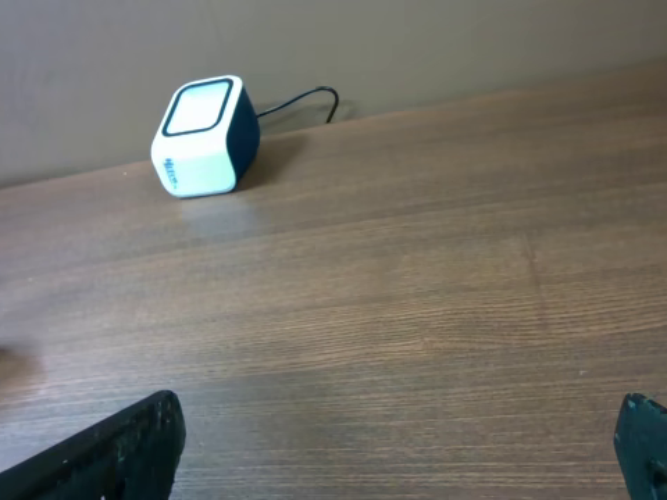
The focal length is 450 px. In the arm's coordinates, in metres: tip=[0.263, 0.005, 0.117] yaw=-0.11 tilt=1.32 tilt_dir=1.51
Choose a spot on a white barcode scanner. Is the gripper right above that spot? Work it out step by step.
White barcode scanner: pixel (204, 145)
Spot straight below the gripper: below the picture
Offset right in the picture ~ -0.219 m
Offset up in the picture ~ 0.367 m
Picture right, in the arm's axes = (cos(yaw), sin(yaw)) = (cos(-0.11), sin(-0.11)) = (0.994, -0.110)
Picture up, in the arm's axes = (-sin(yaw), cos(yaw)) = (0.110, 0.994)
Move = offset right * picture right + offset up * picture up = -0.219 * (0.994, -0.110) + 0.367 * (0.110, 0.994) = (-0.177, 0.389) m
Target = tip + move = (0.263, 0.005) + (-0.177, 0.389) = (0.086, 0.394) m
Length of the move = sqrt((-0.177)**2 + 0.389**2) = 0.427 m
Lined up (within 0.02 m)? 0.427 >= 0.02, so no
